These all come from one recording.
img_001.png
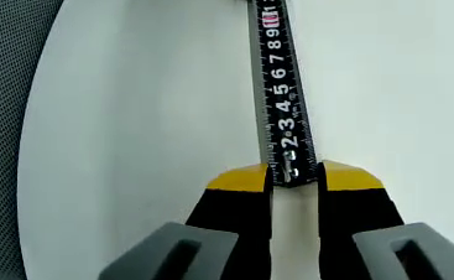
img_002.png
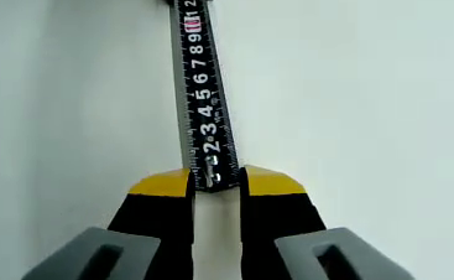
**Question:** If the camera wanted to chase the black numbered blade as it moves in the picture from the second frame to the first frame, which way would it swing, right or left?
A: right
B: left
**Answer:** A

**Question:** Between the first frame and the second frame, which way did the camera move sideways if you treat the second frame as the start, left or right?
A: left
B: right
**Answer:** A

